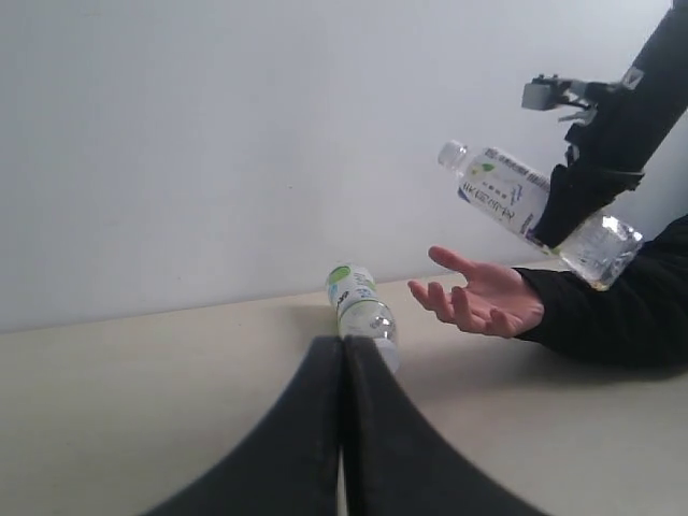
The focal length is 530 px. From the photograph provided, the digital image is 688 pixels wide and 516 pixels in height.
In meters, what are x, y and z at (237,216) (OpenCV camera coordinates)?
(-0.142, -0.024, 0.716)

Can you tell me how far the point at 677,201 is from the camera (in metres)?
1.12

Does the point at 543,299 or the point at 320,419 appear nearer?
the point at 320,419

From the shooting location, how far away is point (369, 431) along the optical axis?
0.256 feet

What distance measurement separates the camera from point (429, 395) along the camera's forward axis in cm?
56.6

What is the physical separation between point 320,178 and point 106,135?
0.28 metres

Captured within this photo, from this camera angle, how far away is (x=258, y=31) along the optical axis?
64.2cm

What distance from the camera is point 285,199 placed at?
2.421ft

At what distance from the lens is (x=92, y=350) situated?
596mm

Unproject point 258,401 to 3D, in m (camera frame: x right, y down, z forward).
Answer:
(-0.083, 0.167, 0.530)

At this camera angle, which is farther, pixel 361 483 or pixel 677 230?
pixel 677 230

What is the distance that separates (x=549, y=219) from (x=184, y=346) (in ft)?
1.40

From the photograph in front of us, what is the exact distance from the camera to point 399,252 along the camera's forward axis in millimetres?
864

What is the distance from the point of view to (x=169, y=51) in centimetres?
60.9

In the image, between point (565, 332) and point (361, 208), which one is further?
point (361, 208)

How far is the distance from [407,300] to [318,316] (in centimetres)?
15.6

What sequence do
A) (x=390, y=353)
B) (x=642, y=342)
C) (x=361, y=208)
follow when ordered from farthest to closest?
(x=361, y=208) > (x=642, y=342) > (x=390, y=353)

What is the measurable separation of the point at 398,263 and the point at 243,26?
43.5 centimetres

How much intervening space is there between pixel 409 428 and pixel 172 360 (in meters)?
0.56

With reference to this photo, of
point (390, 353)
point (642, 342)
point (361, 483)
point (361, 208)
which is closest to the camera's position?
point (361, 483)

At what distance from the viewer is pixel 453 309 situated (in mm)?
515

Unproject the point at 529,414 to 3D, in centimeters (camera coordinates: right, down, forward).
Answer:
(19.3, 18.6, 54.9)

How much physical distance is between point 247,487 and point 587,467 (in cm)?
51.0
